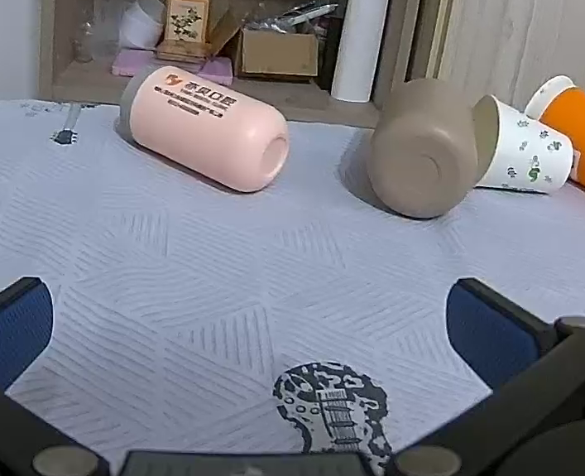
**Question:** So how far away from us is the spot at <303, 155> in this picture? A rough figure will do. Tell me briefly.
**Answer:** About 48cm from the camera.

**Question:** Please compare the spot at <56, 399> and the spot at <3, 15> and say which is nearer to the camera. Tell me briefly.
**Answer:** Should be the spot at <56, 399>.

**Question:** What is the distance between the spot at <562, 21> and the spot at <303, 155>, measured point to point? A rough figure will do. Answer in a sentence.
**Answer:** I'd say 49cm.

